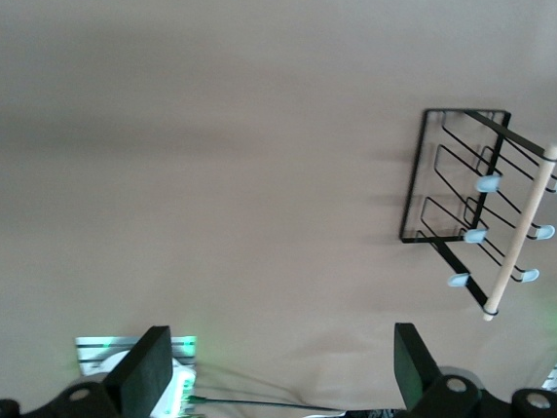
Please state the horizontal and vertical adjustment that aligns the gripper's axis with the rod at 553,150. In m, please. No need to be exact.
0.25 m to the right, 0.08 m up
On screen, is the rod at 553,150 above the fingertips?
yes
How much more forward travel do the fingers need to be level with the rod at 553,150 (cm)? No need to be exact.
around 22 cm
